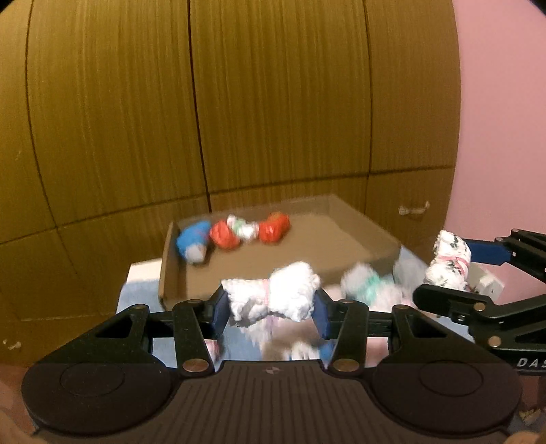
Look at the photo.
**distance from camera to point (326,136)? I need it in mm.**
About 456 mm.

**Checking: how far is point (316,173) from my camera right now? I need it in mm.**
About 486 mm.

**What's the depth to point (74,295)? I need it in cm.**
About 45.8 cm.

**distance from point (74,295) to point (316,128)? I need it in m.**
About 0.646 m.

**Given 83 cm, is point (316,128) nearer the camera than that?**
Yes.

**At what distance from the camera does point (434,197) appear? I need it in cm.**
About 60.6 cm.

